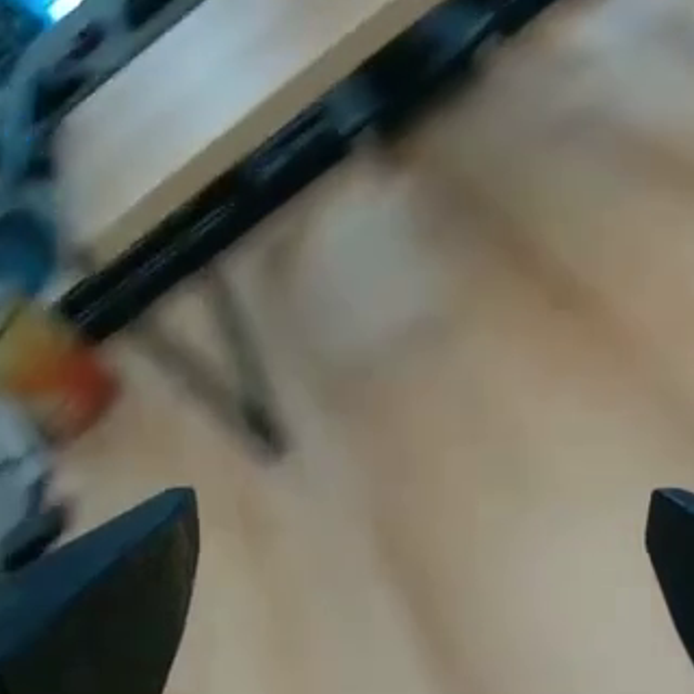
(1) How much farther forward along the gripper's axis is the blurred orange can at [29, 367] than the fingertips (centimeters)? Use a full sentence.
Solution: Only counting the approach direction, the blurred orange can at [29, 367] is forward of the fingertip plane by 32.6 cm.
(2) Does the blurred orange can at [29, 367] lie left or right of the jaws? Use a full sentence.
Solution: To grasp the blurred orange can at [29, 367], the jaws have to slide left.
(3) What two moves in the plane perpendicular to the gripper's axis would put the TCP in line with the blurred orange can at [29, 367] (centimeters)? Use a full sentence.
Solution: The in-plane displacement from the gripper axis to the blurred orange can at [29, 367] amounts to 22.7 cm to the left and 8.5 cm down.
